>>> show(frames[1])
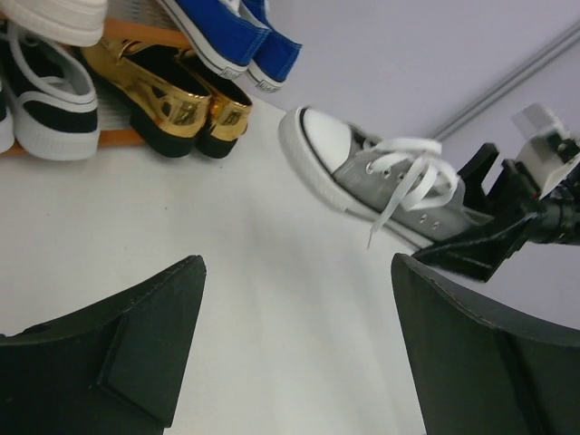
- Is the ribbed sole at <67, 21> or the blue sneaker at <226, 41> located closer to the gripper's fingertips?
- the ribbed sole
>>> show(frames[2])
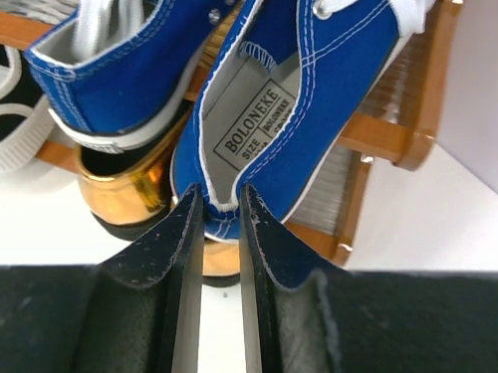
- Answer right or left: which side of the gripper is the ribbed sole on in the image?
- left
